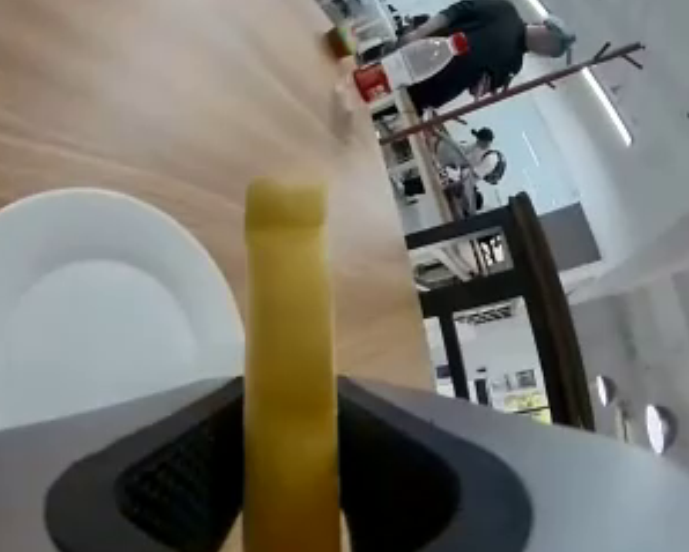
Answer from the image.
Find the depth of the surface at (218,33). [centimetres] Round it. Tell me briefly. The camera is separated from the surface at (218,33) by 27 centimetres.
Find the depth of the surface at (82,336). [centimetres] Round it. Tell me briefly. The camera is separated from the surface at (82,336) by 14 centimetres.
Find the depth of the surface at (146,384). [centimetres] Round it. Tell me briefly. The camera is separated from the surface at (146,384) by 16 centimetres.
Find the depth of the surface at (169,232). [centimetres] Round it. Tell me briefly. The camera is separated from the surface at (169,232) by 18 centimetres.
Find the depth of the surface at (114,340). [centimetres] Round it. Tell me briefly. The camera is separated from the surface at (114,340) by 15 centimetres.
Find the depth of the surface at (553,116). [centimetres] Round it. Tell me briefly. The camera is separated from the surface at (553,116) by 512 centimetres.
